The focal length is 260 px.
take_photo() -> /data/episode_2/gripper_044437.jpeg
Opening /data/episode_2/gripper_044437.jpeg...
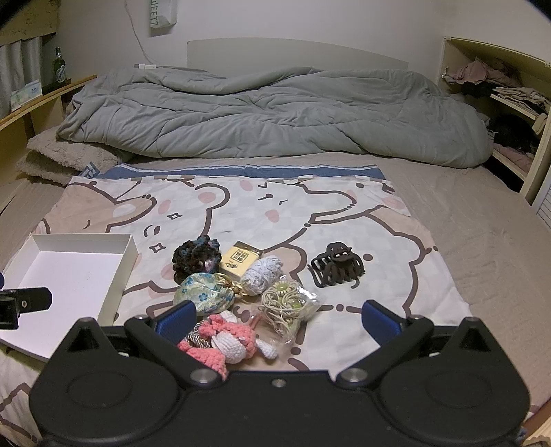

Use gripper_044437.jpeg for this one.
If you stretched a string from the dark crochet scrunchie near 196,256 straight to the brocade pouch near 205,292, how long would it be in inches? Around 3.0 in
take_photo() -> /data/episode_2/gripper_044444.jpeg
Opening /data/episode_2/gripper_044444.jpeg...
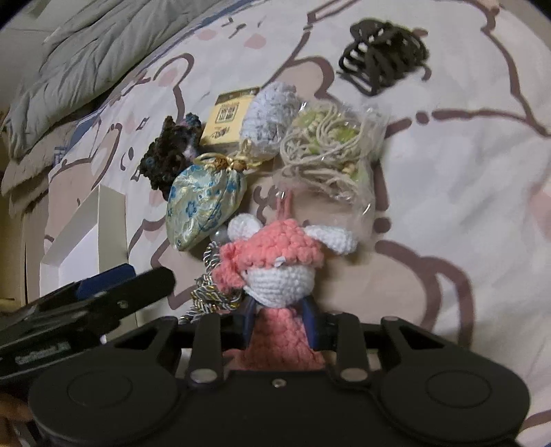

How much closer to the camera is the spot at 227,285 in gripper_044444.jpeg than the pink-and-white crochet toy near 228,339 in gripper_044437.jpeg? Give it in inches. 5.6 in
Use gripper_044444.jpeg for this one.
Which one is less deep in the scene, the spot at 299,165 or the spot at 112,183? The spot at 299,165
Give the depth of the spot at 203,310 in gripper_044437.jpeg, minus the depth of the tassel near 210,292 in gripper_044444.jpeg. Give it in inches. 6.3 in
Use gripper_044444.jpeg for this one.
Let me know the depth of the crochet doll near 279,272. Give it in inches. Around 5.1 in
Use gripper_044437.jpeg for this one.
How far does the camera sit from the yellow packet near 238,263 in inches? Around 16.4 in
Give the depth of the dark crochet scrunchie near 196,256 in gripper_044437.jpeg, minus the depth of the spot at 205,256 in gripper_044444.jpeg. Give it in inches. 7.5 in
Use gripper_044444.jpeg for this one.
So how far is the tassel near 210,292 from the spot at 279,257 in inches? Around 2.6 in
